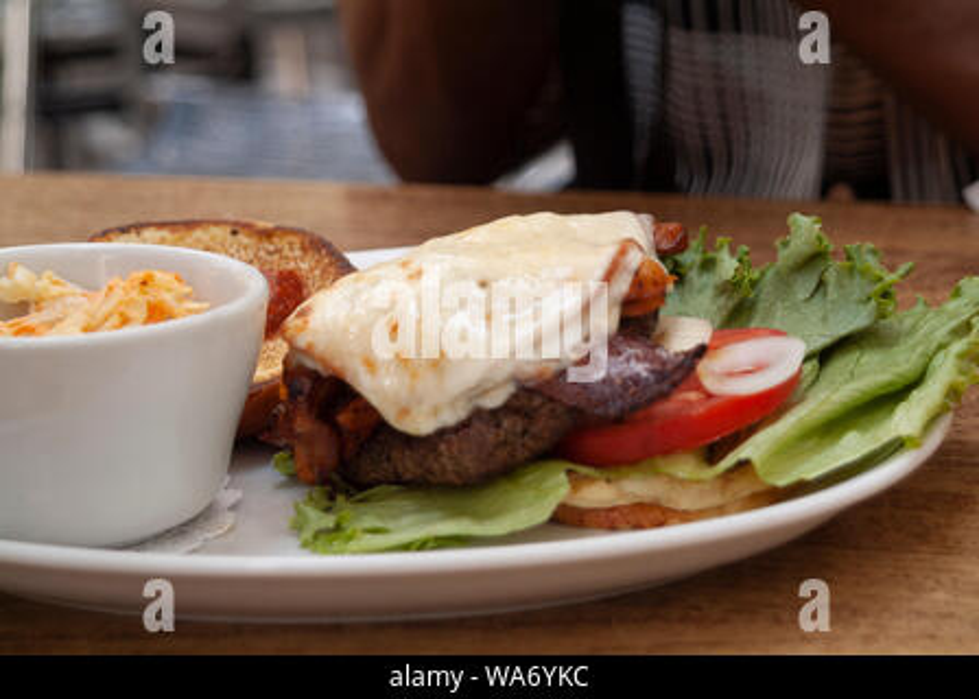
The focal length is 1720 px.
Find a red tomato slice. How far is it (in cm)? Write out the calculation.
Location: (678, 418)
Opposite edges: (569, 459), (800, 370)
Size in pixels = sqrt((800 - 569)**2 + (459 - 370)**2) = 248 px
True size ~ 6.7 cm
Distance from the camera = focal length * true size / size in pixels = 1720 * 6.7 / 248 = 46.5 cm
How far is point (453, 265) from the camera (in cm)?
46.1
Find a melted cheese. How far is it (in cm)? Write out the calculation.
Location: (470, 313)
Opposite edges: (304, 361), (654, 252)
Size in pixels = sqrt((654 - 304)**2 + (361 - 252)**2) = 367 px
True size ~ 9.7 cm
Distance from the camera = focal length * true size / size in pixels = 1720 * 9.7 / 367 = 45.5 cm
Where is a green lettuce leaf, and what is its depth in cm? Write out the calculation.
Location: (429, 512)
Opposite edges: (296, 529), (567, 492)
Size in pixels = sqrt((567 - 296)**2 + (529 - 492)**2) = 274 px
True size ~ 7.3 cm
Distance from the camera = focal length * true size / size in pixels = 1720 * 7.3 / 274 = 45.8 cm
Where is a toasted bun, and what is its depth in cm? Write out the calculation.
Location: (267, 261)
Opposite edges: (210, 221), (278, 400)
Size in pixels = sqrt((278 - 210)**2 + (400 - 221)**2) = 191 px
True size ~ 6.7 cm
Distance from the camera = focal length * true size / size in pixels = 1720 * 6.7 / 191 = 60.3 cm
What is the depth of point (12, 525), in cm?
44.3
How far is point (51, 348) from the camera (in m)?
0.425
